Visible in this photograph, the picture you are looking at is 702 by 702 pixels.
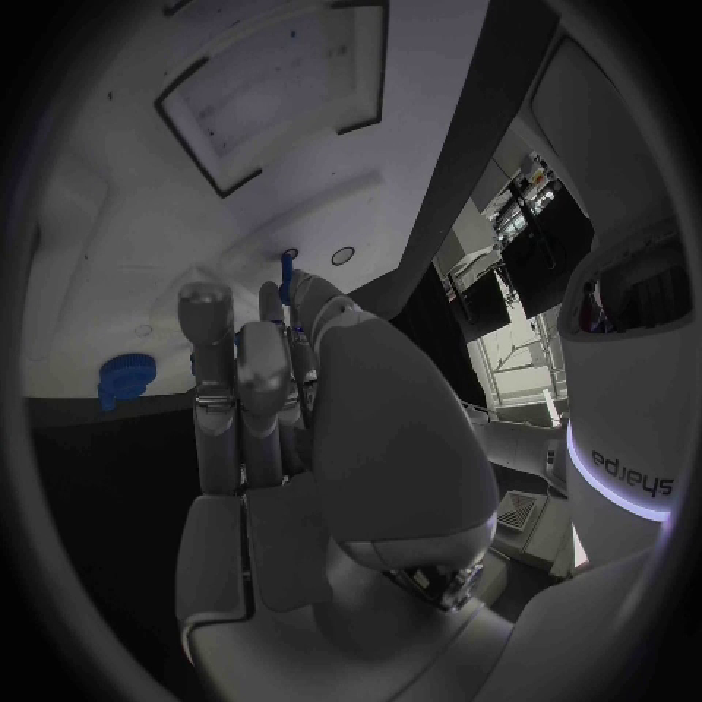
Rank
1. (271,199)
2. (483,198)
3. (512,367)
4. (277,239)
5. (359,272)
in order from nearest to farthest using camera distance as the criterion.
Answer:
(271,199)
(277,239)
(359,272)
(483,198)
(512,367)

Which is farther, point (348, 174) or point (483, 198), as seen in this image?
point (483, 198)

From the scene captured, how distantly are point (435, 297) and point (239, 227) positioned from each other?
1.492 meters

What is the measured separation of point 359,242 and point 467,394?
1.431m

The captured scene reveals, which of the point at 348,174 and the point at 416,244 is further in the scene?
the point at 416,244

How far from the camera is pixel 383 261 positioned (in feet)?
0.735

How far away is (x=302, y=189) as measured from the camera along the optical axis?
0.300 feet

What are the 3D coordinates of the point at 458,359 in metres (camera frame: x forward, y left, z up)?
(1.310, -0.825, -0.054)

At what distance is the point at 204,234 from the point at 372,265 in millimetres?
176

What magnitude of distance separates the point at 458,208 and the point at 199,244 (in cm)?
25.5

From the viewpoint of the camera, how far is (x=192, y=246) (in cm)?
8.1

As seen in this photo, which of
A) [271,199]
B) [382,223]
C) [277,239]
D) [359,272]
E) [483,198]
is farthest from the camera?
[483,198]

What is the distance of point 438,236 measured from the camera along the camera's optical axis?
23.9 cm

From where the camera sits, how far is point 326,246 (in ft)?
0.461

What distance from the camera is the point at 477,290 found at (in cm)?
134.7

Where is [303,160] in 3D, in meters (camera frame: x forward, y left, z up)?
(0.076, 0.020, 0.073)

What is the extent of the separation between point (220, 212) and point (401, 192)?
12.4 centimetres

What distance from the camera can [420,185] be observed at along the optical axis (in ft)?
0.426

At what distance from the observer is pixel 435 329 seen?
4.449 ft

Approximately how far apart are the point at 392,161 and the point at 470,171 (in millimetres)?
104

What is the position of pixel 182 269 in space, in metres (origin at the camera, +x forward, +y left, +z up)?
(0.088, 0.095, 0.037)

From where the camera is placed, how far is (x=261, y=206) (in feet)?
0.291

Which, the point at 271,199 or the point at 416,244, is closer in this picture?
the point at 271,199
